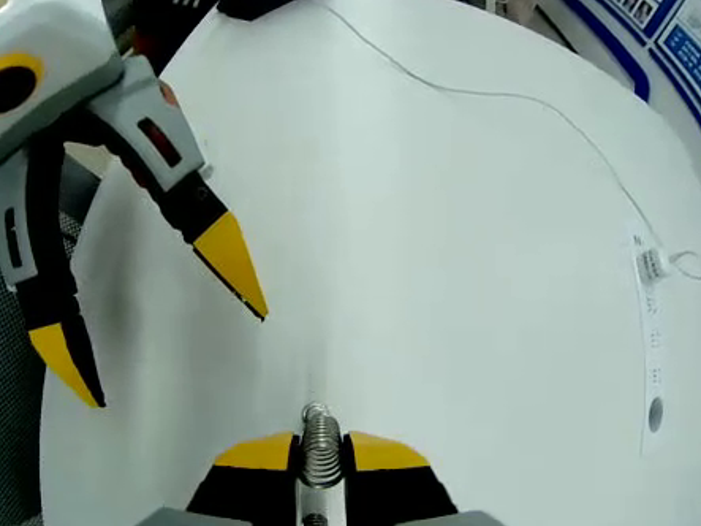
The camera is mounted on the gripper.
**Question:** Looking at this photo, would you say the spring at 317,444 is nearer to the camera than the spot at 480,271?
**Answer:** yes

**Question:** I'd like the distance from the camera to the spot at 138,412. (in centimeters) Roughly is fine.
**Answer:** It's roughly 17 cm from the lens.

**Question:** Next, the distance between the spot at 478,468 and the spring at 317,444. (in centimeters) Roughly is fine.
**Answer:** Best guess: 16 cm.

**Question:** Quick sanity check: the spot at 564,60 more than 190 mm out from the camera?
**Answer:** yes

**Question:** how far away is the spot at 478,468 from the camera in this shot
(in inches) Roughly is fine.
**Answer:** That's 8 in.

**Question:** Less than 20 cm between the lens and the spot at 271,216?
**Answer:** no

